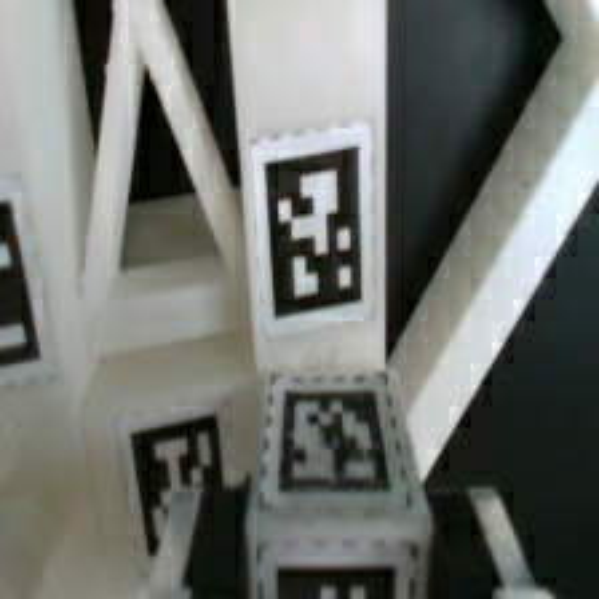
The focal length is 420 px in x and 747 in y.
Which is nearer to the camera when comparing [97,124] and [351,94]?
[351,94]

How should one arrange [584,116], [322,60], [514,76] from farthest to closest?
[514,76] > [584,116] > [322,60]

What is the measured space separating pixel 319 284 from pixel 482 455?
174 millimetres

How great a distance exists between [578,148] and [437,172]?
55 mm

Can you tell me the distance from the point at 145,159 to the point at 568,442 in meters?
0.239

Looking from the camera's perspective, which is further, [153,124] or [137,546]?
[153,124]

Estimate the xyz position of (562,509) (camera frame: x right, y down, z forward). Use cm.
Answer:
(15.4, 7.2, 25.1)

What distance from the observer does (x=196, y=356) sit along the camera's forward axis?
10.8 cm

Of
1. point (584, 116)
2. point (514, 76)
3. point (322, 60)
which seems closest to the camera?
point (322, 60)

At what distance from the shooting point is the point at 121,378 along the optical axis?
106mm

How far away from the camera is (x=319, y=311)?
0.335ft

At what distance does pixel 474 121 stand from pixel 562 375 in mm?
100

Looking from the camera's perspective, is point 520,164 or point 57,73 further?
point 520,164

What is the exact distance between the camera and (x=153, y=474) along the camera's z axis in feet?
0.346

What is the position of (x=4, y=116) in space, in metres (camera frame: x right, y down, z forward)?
(-0.066, -0.022, 0.093)

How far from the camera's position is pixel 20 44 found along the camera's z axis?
0.093 metres

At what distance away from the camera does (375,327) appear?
10.4 centimetres

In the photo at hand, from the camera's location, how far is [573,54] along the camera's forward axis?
0.178 meters

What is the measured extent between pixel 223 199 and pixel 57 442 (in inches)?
2.12

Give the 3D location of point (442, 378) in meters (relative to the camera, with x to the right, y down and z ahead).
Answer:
(0.062, 0.021, 0.189)

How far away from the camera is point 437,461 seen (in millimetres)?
234

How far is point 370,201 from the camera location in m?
0.098

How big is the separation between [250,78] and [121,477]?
6.3cm
